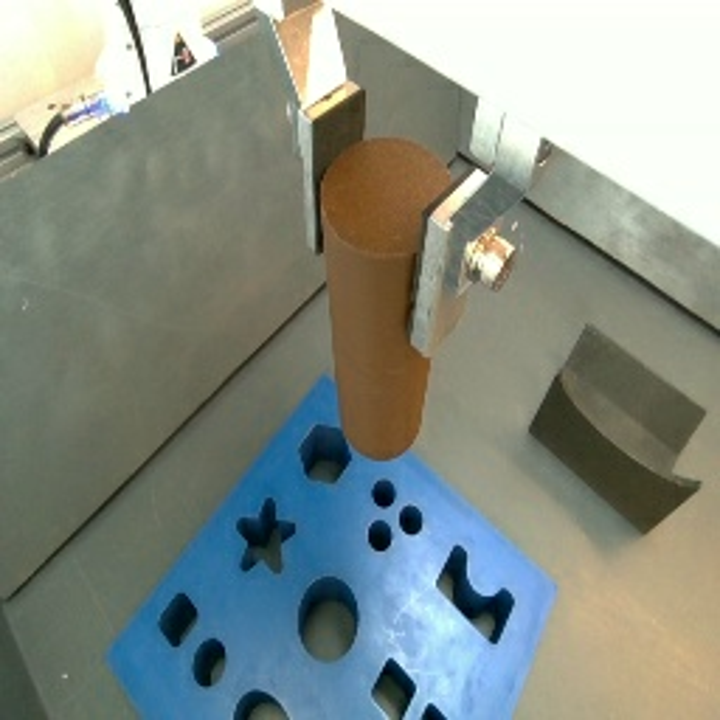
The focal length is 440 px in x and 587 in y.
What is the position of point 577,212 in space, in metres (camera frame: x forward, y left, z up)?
(0.555, -0.287, 0.144)

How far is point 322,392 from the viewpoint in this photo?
397mm

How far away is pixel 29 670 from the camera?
0.34 meters

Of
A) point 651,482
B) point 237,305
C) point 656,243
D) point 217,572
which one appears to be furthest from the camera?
point 656,243

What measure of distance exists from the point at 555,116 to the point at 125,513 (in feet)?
1.38

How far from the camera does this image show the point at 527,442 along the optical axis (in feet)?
1.42

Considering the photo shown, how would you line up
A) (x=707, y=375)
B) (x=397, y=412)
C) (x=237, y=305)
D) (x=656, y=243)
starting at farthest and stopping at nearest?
(x=656, y=243), (x=707, y=375), (x=237, y=305), (x=397, y=412)

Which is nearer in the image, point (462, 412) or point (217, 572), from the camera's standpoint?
point (217, 572)

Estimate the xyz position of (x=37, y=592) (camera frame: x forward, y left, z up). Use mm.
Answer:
(362, 260, -142)

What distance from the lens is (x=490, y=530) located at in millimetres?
341

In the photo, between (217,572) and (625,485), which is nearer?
(217,572)

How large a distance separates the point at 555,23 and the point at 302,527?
312mm

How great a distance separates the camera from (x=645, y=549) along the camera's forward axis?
38.8cm

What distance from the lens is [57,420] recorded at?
1.066 ft

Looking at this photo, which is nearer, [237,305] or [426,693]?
[426,693]

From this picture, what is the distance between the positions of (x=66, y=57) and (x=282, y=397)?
16.83 inches

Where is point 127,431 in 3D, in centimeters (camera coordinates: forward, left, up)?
(38.3, 19.6, -4.5)

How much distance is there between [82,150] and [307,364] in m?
0.25

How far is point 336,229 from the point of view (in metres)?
0.13

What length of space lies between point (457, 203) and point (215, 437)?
0.36 m

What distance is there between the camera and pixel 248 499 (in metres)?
0.35

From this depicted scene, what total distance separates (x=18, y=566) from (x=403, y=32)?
16.54 inches

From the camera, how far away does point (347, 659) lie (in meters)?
0.30
